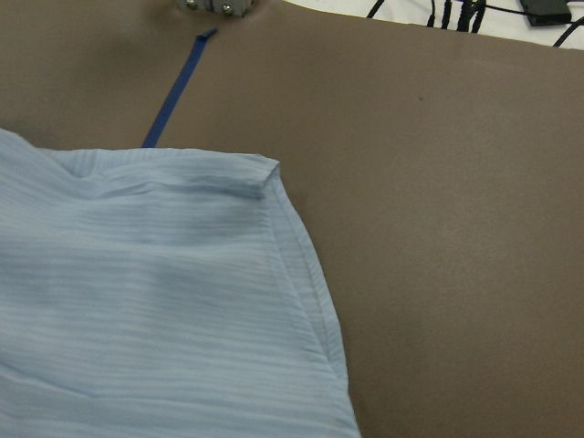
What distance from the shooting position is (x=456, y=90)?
323 mm

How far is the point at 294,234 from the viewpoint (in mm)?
269

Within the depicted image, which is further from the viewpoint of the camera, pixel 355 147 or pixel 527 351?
pixel 355 147

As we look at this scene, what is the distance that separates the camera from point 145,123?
31.8 cm

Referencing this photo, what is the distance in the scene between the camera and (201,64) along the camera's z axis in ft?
1.128

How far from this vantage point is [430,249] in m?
0.265

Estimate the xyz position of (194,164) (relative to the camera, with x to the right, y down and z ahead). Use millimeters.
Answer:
(-64, -35, 275)

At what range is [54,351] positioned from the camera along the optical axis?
0.239m

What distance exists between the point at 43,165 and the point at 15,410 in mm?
151

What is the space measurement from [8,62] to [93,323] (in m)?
0.252

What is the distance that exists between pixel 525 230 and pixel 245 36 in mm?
262

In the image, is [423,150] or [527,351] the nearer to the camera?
[527,351]

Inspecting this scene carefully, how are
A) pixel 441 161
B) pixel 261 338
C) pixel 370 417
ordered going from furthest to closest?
1. pixel 441 161
2. pixel 261 338
3. pixel 370 417

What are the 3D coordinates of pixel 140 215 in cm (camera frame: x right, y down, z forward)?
(-10.1, -0.1, 27.9)

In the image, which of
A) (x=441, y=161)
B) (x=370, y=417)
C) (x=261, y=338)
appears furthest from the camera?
(x=441, y=161)

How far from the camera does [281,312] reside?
249 mm

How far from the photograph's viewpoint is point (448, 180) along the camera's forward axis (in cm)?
28.7

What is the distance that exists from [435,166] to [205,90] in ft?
0.601

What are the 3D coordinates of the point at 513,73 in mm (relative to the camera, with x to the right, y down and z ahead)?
(172, -113, 328)

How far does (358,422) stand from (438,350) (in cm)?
5.9

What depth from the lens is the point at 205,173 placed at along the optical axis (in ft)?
0.892

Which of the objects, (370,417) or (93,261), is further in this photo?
(93,261)

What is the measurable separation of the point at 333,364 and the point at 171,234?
0.130 metres
